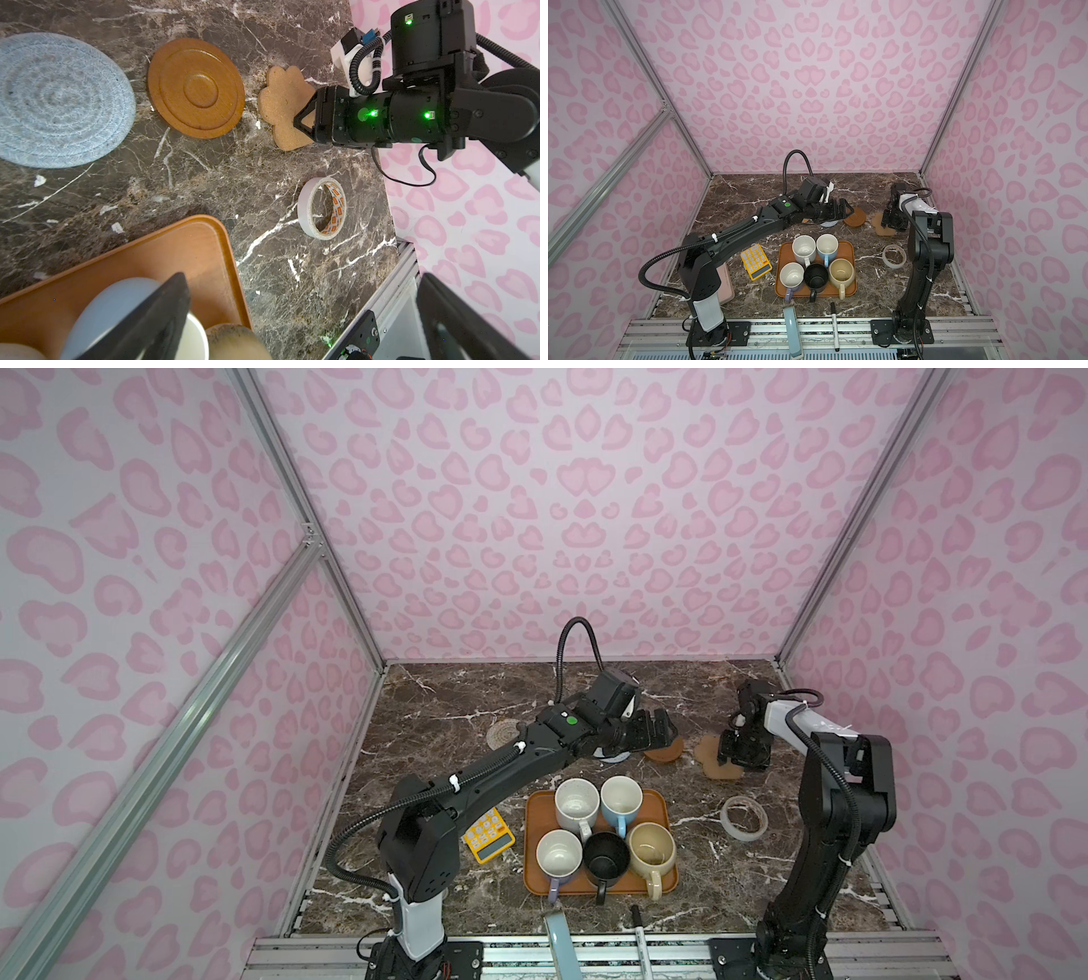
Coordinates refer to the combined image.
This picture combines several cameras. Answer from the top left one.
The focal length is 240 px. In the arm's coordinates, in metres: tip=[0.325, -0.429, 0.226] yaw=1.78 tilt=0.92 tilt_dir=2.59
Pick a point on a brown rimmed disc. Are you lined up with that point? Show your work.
Brown rimmed disc: pixel (195, 87)
Going straight down, the gripper lands at: (165, 228)
Error right in the picture ≈ 0.023 m
Error up in the picture ≈ 0.145 m
Picture right, in the arm's axes = (cos(yaw), sin(yaw)) = (cos(1.78), sin(1.78)) = (-0.208, 0.978)
Picture up, in the arm's axes = (-sin(yaw), cos(yaw)) = (-0.978, -0.208)
Move = error right × picture right + error up × picture up = 0.023 × (-0.208, 0.978) + 0.145 × (-0.978, -0.208) = (-0.147, -0.008) m
Goal = tip + move = (0.325, -0.429) + (-0.147, -0.008) = (0.178, -0.437) m
Distance to move = √((-0.147)² + (-0.008)²) = 0.147 m
Lined up (within 0.02 m)? 0.147 ≥ 0.02, so no
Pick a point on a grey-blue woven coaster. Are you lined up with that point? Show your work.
Grey-blue woven coaster: pixel (47, 100)
Going straight down, the gripper lands at: (165, 228)
Error right in the picture ≈ -0.093 m
Error up in the picture ≈ 0.105 m
Picture right, in the arm's axes = (cos(yaw), sin(yaw)) = (cos(1.78), sin(1.78)) = (-0.208, 0.978)
Picture up, in the arm's axes = (-sin(yaw), cos(yaw)) = (-0.978, -0.208)
Move = error right × picture right + error up × picture up = -0.093 × (-0.208, 0.978) + 0.105 × (-0.978, -0.208) = (-0.083, -0.113) m
Goal = tip + move = (0.325, -0.429) + (-0.083, -0.113) = (0.242, -0.542) m
Distance to move = √((-0.083)² + (-0.113)²) = 0.140 m
Lined up (within 0.02 m)? 0.140 ≥ 0.02, so no
